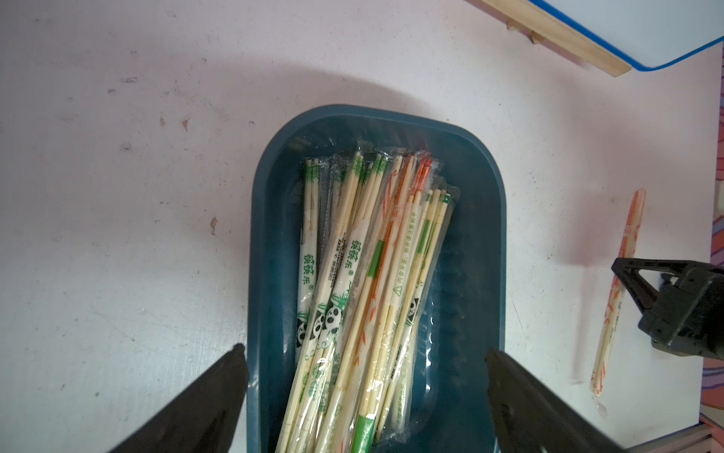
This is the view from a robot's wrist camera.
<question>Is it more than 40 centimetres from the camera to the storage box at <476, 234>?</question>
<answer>no</answer>
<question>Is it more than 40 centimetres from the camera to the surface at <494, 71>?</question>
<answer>no</answer>
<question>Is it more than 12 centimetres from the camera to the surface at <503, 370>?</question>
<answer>no</answer>
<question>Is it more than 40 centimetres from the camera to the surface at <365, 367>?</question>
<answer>no</answer>
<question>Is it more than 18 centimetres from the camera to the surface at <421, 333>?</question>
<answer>yes</answer>
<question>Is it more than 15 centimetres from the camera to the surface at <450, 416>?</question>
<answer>yes</answer>
